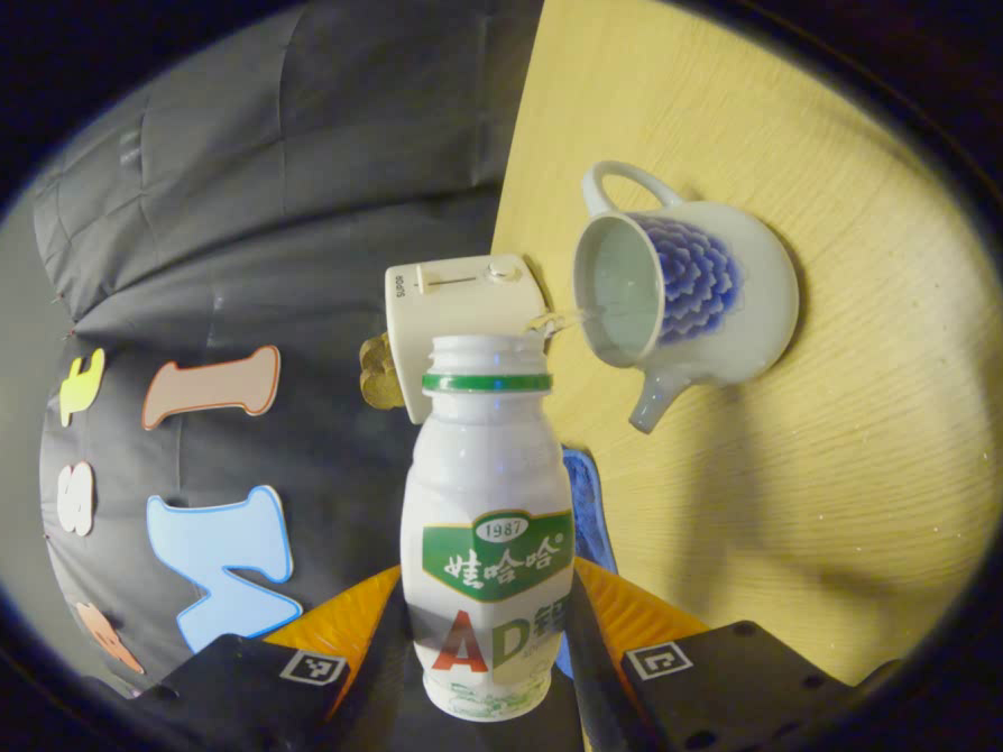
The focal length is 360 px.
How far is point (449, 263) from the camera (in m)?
0.373
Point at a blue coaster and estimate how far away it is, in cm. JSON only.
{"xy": [586, 505], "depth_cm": 33.2}
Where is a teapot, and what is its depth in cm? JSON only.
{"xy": [683, 292], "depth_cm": 9.4}
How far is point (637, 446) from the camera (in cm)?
25.7
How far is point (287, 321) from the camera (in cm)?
59.1
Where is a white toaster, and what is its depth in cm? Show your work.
Position in the image: (459, 303)
Opposite edges: (390, 349), (545, 307)
Size in the image = sqrt((545 - 390)^2 + (349 - 307)^2) = 161 px
True size ≈ 16.4 cm
Depth = focal length * true size / size in the image = 360 * 16.4 / 161 = 36.7 cm
